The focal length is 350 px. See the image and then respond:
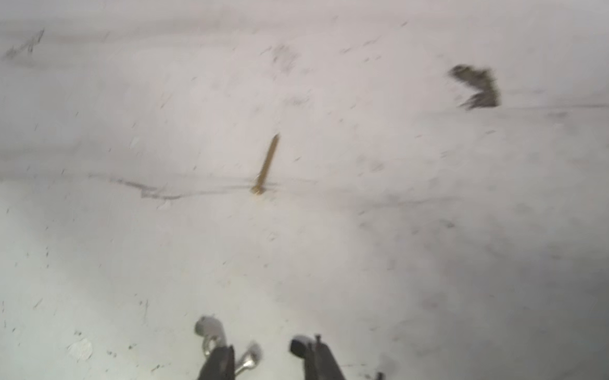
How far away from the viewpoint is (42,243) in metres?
0.231

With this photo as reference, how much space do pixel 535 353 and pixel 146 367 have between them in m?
0.197

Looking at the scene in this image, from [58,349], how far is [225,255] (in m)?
0.119

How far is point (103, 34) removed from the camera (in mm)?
278

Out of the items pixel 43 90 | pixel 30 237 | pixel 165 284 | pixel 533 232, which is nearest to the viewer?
pixel 533 232

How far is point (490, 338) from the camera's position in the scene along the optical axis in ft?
0.595

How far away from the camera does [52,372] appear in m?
0.206

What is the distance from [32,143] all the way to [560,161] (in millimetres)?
356

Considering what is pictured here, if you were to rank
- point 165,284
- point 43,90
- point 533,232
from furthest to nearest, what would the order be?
1. point 43,90
2. point 165,284
3. point 533,232

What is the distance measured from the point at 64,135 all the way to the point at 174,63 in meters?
0.102

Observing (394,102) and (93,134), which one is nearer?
(394,102)

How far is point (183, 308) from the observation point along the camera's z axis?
205 millimetres

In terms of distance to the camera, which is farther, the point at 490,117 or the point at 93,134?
the point at 93,134

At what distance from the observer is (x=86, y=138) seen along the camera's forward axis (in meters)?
0.250

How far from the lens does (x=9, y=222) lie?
24.1 centimetres

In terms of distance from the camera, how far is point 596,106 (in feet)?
0.665

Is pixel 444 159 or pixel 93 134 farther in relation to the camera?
pixel 93 134

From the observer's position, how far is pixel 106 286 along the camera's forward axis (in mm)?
216

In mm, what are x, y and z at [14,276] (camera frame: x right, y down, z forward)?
(-202, 56, 228)

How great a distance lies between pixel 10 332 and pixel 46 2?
0.910 feet

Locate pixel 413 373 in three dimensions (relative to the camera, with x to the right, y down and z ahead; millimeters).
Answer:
(50, 81, 182)

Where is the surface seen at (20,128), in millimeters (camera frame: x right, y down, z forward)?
(-236, -47, 264)

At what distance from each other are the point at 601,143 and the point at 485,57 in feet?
0.233
